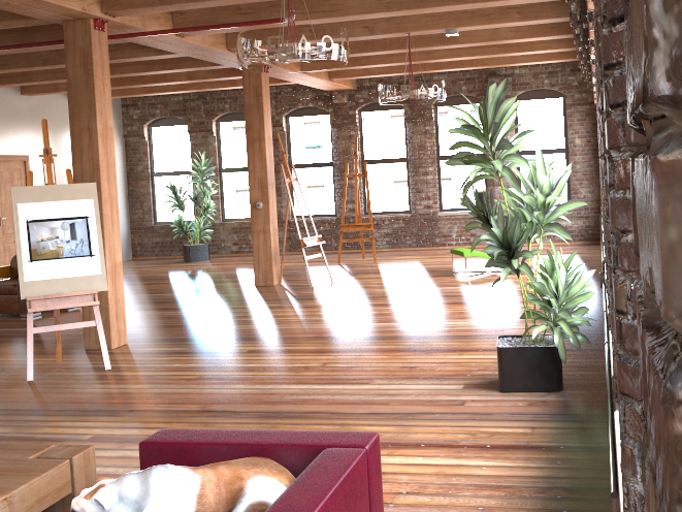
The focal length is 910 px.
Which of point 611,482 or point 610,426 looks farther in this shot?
point 610,426

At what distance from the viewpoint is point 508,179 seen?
5.87 metres

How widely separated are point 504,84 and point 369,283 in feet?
22.1

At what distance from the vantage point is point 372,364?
729 centimetres

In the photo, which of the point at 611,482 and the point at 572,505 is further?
the point at 572,505

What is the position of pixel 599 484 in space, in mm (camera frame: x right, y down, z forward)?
(1218, 1071, 4327)

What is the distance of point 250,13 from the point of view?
950 centimetres

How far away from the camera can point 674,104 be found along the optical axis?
11.1 inches

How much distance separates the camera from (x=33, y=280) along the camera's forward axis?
7.64 m

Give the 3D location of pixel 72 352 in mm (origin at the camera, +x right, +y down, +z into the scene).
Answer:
(-2492, 891, 8667)

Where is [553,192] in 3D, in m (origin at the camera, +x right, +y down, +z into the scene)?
(1.37, -0.41, 5.84)

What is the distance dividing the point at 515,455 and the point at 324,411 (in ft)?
5.03

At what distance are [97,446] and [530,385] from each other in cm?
277

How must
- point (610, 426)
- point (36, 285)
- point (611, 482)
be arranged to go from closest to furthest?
point (611, 482), point (610, 426), point (36, 285)

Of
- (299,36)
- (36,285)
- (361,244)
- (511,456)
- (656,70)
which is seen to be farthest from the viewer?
(361,244)

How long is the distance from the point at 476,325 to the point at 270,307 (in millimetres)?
2972

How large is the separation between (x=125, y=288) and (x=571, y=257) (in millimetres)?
8771

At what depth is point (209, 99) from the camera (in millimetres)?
17993

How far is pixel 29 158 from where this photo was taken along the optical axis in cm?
1557

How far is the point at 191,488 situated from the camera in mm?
2934

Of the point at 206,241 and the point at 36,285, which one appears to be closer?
the point at 36,285

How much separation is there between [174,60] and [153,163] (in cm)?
601

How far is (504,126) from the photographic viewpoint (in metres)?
6.09
